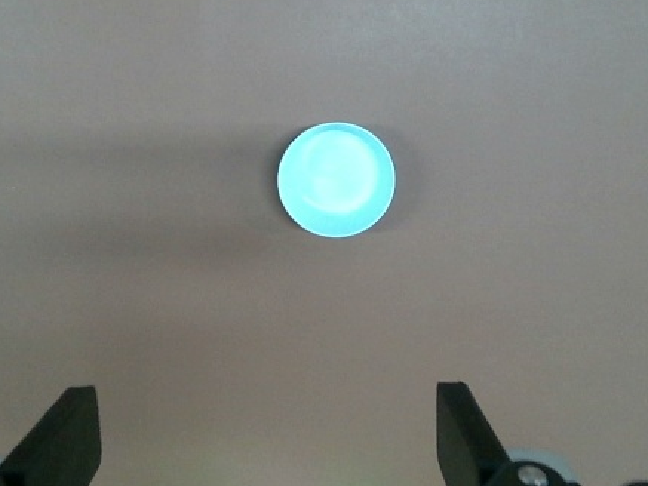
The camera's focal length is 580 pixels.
[INFO] the blue bowl width across: 0.123 m
[INFO] lens-to-blue bowl distance: 0.614 m
